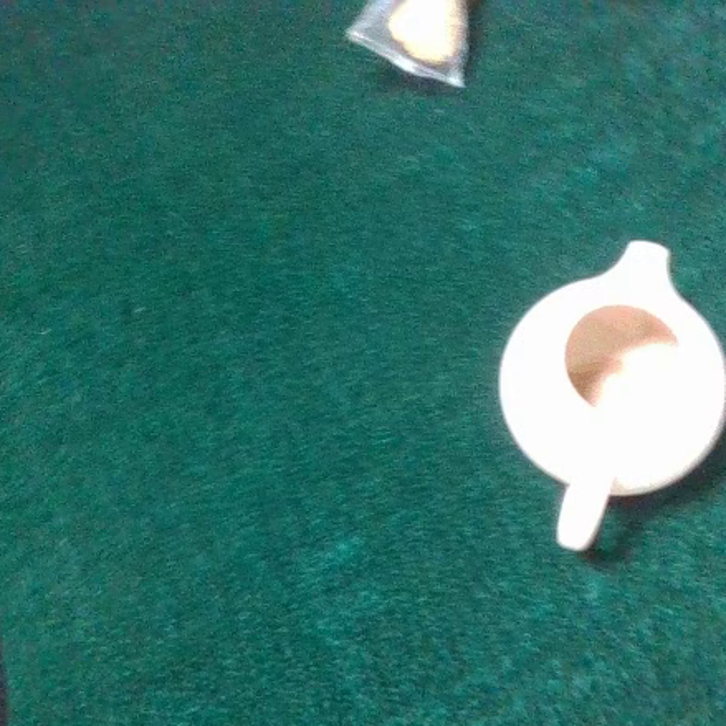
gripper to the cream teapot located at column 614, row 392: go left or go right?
Right
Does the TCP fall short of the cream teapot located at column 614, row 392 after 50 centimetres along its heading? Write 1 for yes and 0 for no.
0
